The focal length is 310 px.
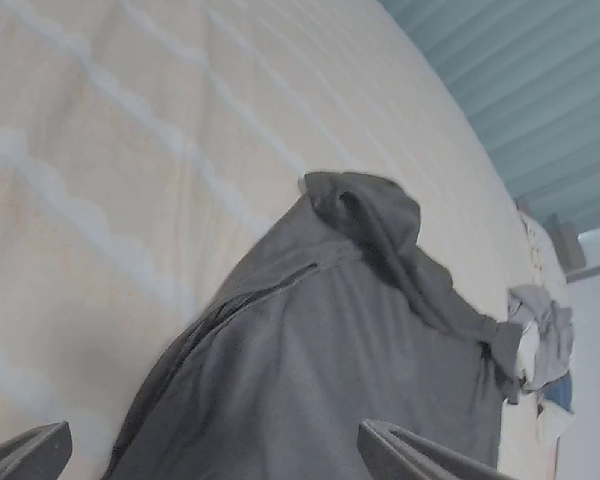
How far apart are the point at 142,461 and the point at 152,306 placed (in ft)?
0.232

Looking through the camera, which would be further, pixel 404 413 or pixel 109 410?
pixel 404 413

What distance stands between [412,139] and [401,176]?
138 millimetres

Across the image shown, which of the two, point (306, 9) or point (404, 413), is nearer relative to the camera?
point (404, 413)

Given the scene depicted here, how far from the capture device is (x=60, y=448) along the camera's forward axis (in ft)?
0.203

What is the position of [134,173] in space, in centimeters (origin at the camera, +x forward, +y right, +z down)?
(14.7, -8.5, -3.7)

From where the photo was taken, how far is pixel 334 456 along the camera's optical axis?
0.584 ft

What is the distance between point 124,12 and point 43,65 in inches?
3.65

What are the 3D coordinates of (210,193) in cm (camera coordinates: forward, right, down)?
(17.9, -5.2, -2.8)

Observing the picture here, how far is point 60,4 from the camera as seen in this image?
145 millimetres

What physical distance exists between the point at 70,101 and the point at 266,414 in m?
0.200

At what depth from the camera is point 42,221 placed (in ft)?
0.347

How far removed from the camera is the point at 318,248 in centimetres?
22.1

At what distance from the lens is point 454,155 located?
2.280 ft

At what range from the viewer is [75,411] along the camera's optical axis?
3.64 inches

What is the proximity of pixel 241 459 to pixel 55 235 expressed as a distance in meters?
0.141

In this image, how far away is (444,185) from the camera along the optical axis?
0.533 metres

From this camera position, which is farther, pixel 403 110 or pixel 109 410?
pixel 403 110

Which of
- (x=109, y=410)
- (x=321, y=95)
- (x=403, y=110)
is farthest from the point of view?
(x=403, y=110)

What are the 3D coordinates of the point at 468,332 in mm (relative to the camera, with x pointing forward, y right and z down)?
(371, 214, 107)

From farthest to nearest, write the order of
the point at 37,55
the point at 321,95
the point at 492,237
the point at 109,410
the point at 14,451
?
the point at 492,237, the point at 321,95, the point at 37,55, the point at 109,410, the point at 14,451

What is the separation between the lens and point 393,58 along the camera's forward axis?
67.4 cm

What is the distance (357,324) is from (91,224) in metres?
0.187
